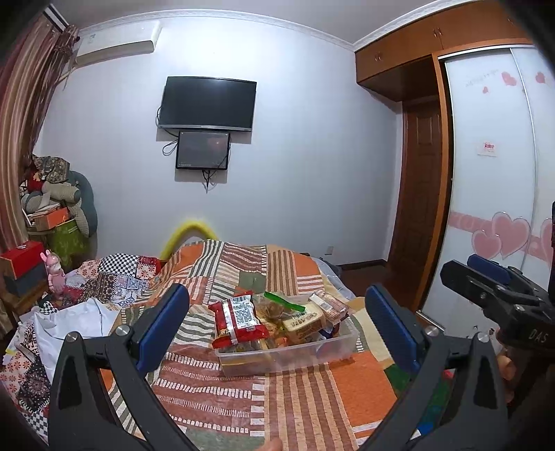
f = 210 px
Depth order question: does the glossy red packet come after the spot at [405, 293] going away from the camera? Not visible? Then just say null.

No.

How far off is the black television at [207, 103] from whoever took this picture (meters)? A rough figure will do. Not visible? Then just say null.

Approx. 1.3 metres.

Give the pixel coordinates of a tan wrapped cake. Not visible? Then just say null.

[304, 321]

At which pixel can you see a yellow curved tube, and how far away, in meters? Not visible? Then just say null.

[189, 225], 1.5 metres

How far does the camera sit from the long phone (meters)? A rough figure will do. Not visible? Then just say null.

null

